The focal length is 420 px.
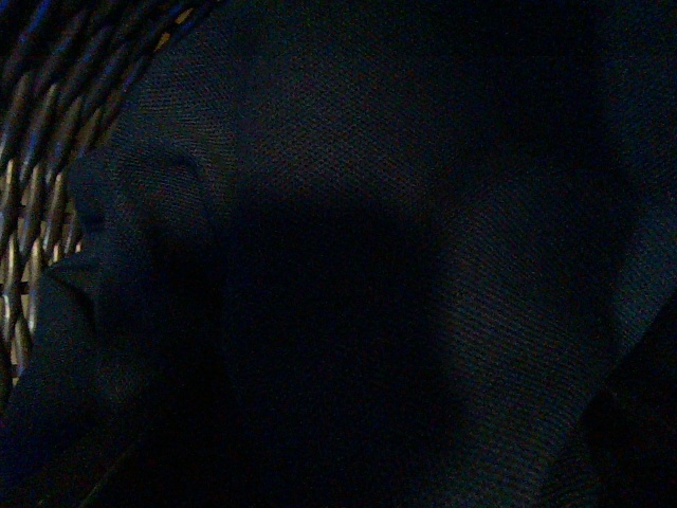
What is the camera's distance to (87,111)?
0.506 feet

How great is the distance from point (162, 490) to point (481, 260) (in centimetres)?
7.2

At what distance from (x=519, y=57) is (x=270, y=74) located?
0.045 metres

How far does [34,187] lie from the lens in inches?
5.93

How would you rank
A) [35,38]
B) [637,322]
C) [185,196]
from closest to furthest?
[637,322] < [185,196] < [35,38]

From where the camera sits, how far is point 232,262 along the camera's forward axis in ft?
0.263

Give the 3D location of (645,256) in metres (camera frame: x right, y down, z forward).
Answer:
(0.051, 0.000, 0.069)

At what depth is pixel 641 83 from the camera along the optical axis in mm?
74

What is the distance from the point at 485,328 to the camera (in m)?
0.065

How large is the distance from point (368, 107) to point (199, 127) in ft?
0.120

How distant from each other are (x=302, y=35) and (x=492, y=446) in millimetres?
75

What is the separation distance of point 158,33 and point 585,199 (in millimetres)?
151

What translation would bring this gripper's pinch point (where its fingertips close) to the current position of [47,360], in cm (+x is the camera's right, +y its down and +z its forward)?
(-9.1, 0.6, 1.8)

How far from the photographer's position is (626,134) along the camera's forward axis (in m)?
0.073

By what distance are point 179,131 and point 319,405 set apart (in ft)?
0.202

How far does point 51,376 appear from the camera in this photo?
11.4 centimetres

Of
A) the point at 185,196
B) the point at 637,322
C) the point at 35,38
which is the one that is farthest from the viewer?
the point at 35,38

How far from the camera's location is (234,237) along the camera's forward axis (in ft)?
0.263

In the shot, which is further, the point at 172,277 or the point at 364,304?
the point at 172,277

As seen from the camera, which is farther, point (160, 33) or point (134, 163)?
point (160, 33)

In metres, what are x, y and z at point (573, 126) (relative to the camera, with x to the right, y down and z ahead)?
(0.041, -0.023, 0.073)

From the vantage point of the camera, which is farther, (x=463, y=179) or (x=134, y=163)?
(x=134, y=163)

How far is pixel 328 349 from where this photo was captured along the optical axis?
6.8 centimetres

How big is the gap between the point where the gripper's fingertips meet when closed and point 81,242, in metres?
0.130

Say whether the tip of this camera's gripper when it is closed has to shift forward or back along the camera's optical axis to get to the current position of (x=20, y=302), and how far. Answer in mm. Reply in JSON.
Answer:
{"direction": "forward", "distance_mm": 54}

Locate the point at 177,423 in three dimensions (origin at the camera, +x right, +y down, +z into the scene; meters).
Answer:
(-0.030, 0.031, 0.079)

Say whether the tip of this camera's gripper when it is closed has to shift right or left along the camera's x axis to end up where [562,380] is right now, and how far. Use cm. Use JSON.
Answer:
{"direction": "right", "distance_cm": 2.7}
